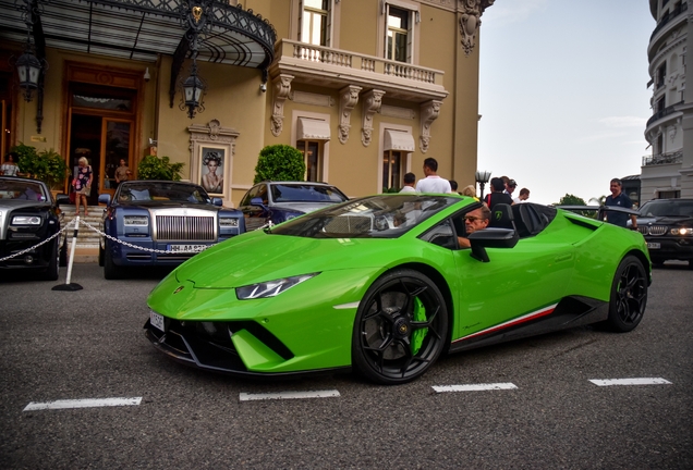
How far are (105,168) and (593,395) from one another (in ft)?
56.9

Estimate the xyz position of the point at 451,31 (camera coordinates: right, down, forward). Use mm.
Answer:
(4173, -8109, 23375)

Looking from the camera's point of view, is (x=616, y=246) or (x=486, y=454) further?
(x=616, y=246)

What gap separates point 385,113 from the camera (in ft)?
71.7

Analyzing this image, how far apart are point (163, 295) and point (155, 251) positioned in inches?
178

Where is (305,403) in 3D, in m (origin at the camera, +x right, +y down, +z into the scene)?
(-0.22, 0.90, 3.15)

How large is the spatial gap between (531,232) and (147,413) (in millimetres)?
3063

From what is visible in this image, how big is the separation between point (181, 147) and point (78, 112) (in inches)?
133

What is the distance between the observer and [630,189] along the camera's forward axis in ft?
204

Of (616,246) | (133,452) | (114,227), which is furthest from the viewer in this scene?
(114,227)

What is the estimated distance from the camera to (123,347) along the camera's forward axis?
4.22 meters

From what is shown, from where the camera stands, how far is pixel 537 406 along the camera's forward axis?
323 cm

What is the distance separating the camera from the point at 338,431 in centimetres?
278

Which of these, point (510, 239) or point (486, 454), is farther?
point (510, 239)

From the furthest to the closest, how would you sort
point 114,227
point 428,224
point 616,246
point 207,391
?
point 114,227, point 616,246, point 428,224, point 207,391

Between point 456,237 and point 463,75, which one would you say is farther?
point 463,75

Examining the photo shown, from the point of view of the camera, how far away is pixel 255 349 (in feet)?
10.2

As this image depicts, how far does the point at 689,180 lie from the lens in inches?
1344

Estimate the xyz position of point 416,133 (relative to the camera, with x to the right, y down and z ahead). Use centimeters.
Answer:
(270, -391, 2259)

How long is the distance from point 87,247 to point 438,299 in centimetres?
1065

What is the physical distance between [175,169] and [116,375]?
525 inches

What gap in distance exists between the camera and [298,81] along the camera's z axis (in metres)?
19.7

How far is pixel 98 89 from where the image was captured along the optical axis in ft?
58.0
